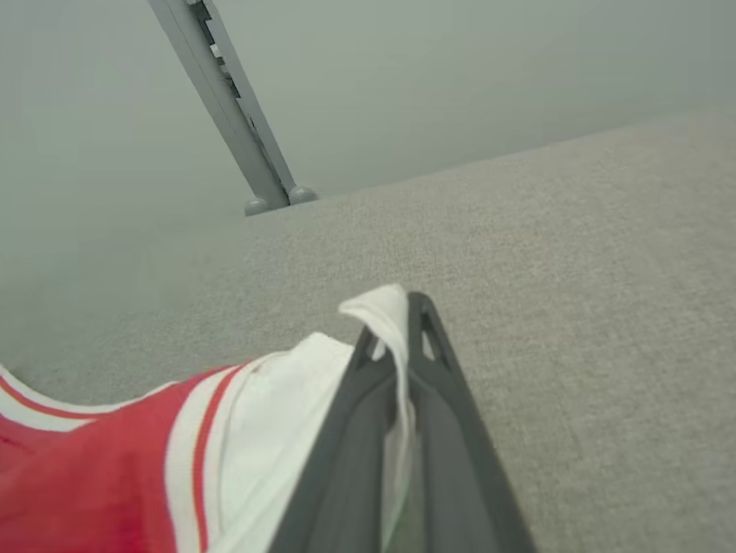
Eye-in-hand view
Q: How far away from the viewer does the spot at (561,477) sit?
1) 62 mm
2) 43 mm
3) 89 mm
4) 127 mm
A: 4
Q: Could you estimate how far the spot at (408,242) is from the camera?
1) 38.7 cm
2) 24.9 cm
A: 2
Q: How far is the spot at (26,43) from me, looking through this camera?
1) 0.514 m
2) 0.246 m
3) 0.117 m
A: 1
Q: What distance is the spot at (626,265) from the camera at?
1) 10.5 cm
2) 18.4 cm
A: 2
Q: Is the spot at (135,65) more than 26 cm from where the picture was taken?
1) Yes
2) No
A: 1
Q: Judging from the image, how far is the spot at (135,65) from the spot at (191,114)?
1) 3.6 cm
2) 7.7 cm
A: 2
